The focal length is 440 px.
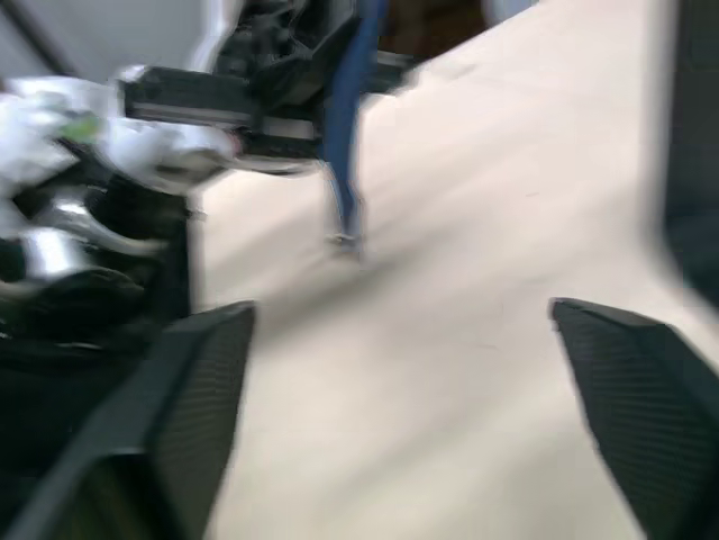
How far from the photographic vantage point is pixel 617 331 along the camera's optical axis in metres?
0.076

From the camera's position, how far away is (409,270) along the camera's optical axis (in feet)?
1.032

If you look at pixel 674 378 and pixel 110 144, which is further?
pixel 110 144

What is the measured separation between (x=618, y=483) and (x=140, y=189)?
0.289m

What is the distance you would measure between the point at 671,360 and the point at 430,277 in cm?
23.4

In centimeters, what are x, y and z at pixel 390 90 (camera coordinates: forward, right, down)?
(20.8, 1.5, -8.3)

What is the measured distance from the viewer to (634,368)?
0.235 ft

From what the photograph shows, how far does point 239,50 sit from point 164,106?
39 millimetres

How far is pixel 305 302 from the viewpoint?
0.334 meters

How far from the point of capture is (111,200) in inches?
11.09

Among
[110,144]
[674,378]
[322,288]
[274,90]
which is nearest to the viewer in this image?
[674,378]

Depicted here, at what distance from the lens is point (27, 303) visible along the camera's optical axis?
0.904 ft

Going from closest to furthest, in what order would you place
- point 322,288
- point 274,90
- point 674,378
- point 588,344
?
point 674,378 → point 588,344 → point 274,90 → point 322,288

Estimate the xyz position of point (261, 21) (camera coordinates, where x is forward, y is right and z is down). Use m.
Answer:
(0.173, -0.038, -0.097)

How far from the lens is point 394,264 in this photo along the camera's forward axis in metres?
0.326

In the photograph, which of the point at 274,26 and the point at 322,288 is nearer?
the point at 274,26

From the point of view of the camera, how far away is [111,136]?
0.268 meters

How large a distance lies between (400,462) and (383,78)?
0.180 meters

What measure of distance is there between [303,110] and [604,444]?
158 millimetres

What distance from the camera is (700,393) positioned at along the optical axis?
60 millimetres

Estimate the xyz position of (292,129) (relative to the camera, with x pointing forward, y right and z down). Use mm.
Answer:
(182, -27, -56)

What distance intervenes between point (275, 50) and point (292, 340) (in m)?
0.194

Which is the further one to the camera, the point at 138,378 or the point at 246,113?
the point at 246,113
